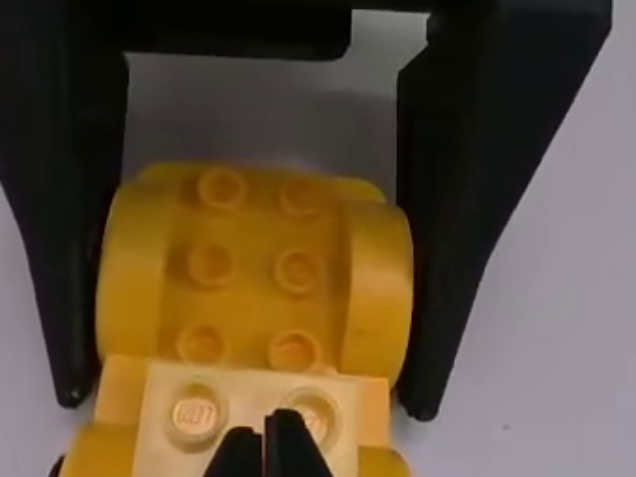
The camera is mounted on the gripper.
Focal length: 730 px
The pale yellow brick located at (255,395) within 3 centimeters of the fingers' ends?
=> Yes
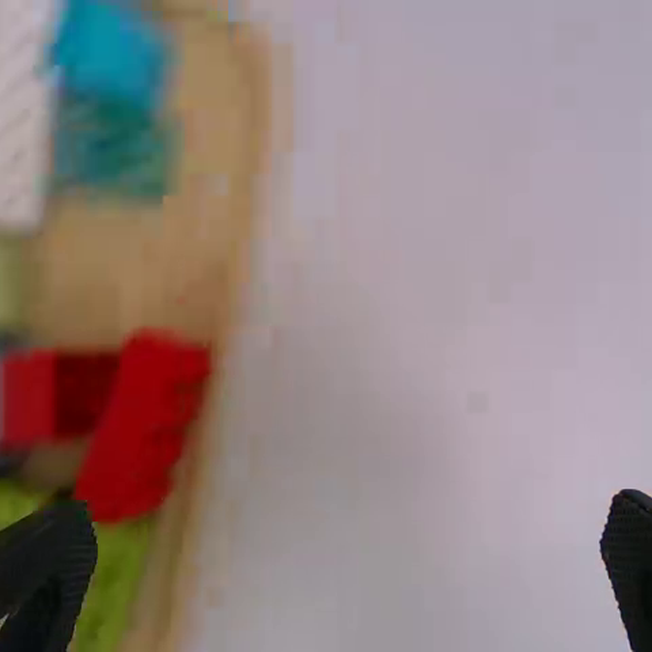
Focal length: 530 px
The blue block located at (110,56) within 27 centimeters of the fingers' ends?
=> Yes
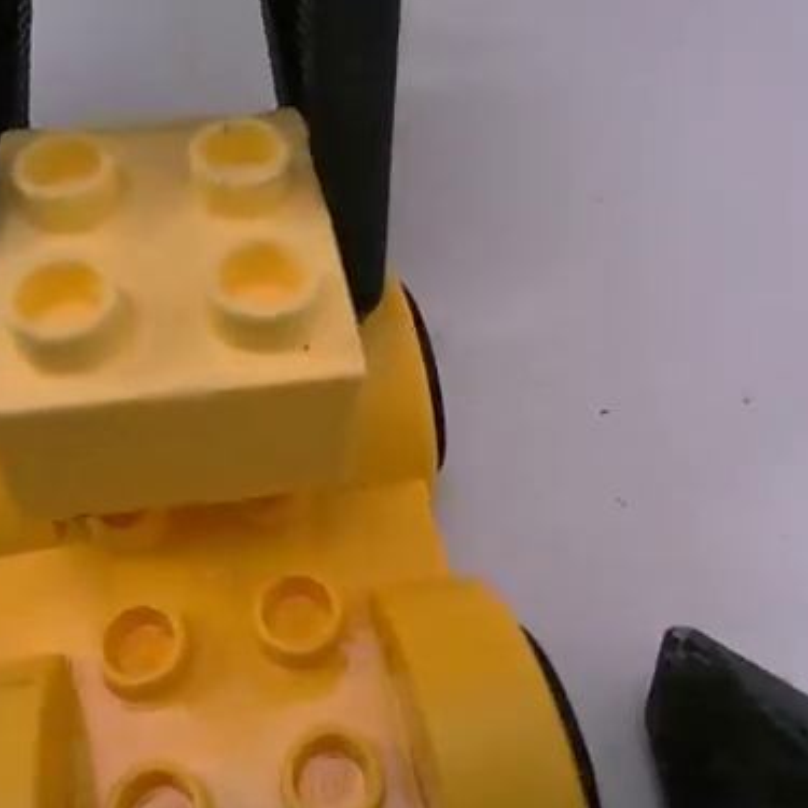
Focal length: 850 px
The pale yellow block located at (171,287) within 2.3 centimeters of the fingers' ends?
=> No
